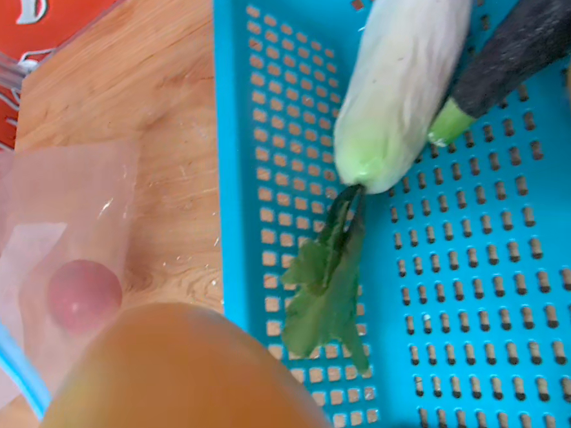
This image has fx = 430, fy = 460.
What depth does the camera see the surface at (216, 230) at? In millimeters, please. 361 millimeters
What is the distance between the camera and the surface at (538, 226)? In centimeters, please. 24.3 centimeters
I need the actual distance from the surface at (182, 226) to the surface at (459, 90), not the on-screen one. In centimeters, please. 23.6 centimeters
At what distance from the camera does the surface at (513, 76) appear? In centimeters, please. 24.3 centimeters
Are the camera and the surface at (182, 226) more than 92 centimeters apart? Nope
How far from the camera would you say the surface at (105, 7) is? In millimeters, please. 559 millimeters
